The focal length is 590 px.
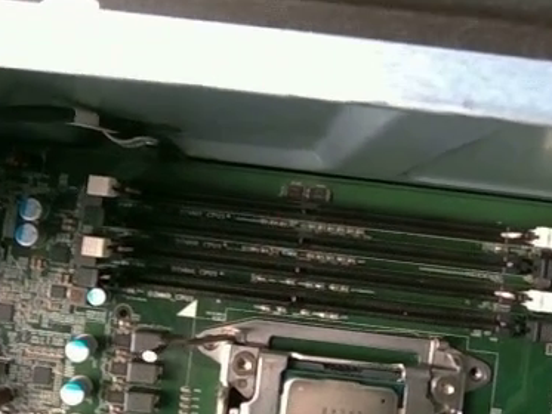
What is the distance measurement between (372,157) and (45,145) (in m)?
0.12

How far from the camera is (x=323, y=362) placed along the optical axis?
202mm

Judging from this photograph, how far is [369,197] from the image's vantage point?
20.8 cm

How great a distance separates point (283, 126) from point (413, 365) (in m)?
0.10

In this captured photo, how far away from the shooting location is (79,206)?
206 mm

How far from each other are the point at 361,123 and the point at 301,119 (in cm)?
2.0

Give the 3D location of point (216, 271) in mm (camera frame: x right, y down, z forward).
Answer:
(-21, 23, 205)

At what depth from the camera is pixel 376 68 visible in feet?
0.20

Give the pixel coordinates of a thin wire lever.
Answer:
(212, 336)

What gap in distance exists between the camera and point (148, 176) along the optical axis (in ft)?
0.68

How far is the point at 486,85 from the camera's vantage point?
60 mm

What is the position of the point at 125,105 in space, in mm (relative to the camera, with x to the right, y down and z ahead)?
(-41, -27, 156)

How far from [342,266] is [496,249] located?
2.11 inches

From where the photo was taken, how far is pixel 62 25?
2.34 inches

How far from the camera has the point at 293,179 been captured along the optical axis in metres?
0.21
